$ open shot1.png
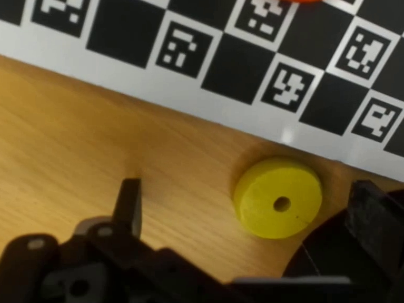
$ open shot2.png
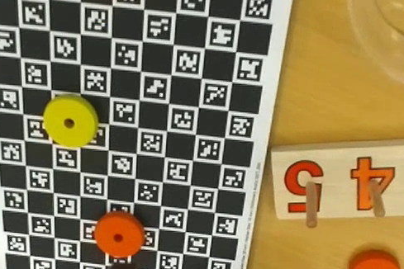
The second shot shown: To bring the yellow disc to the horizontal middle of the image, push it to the right.
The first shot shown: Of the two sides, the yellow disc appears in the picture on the right.
